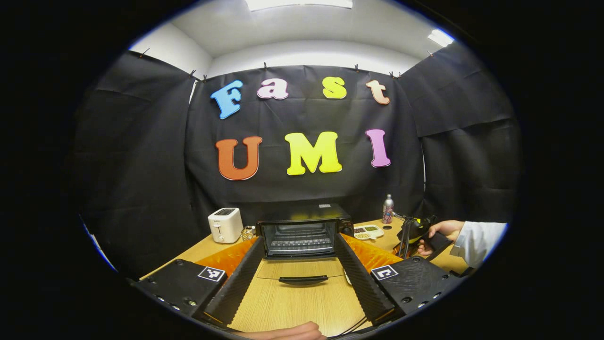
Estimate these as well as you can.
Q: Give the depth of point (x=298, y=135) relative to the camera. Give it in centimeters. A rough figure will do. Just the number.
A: 92
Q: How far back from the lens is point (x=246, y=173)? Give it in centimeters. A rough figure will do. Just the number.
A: 89
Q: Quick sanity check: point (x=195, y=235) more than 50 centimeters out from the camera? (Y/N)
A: Y
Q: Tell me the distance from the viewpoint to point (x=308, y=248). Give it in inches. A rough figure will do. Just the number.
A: 20
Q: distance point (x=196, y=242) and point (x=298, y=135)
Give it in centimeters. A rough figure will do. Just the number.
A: 111
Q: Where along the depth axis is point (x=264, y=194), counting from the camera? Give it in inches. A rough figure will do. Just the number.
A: 35
